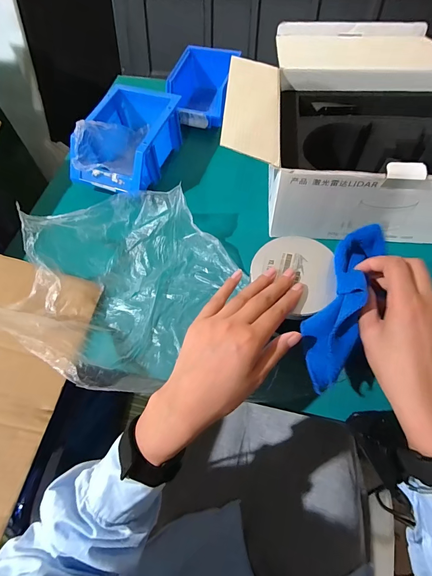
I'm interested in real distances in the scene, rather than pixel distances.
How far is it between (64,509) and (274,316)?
0.254 meters

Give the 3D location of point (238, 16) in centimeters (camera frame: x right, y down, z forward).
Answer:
(5.5, -67.5, 77.0)

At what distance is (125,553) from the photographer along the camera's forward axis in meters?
0.276

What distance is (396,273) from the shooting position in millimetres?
271

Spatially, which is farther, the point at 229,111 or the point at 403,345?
the point at 229,111

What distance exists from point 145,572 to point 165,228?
18.20 inches

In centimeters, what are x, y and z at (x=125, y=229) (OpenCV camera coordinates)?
(-12.9, -8.3, 44.1)

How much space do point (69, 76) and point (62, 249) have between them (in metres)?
1.286

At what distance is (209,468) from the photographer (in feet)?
1.603

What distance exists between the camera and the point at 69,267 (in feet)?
1.345

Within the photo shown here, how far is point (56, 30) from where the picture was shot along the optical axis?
1.189 m

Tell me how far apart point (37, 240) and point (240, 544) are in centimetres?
49.8

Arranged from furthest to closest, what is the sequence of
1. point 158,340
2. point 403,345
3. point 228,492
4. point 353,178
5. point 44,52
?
point 44,52
point 228,492
point 158,340
point 353,178
point 403,345

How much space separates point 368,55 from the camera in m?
0.472

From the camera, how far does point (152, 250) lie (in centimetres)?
44.6

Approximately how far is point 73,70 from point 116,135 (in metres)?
1.089

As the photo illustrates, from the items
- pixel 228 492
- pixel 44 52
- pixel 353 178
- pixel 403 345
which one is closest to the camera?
pixel 403 345

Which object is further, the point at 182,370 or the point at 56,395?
the point at 56,395

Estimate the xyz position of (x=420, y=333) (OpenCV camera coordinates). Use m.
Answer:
(0.167, 0.037, 0.252)

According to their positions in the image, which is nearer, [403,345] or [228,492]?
[403,345]

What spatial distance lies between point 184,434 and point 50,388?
19.5cm

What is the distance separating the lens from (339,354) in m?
0.299

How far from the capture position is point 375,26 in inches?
21.86
